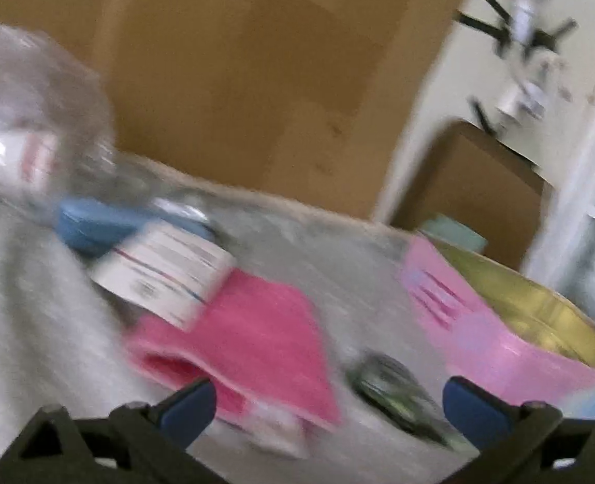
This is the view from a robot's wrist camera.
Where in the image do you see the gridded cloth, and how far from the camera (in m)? I don't see the gridded cloth anywhere in the frame.
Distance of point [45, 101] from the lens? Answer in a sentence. It's 0.312m away.
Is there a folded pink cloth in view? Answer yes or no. Yes.
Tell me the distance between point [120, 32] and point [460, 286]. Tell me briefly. Just about 0.458m.
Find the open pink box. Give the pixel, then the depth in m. [490, 345], 0.260m
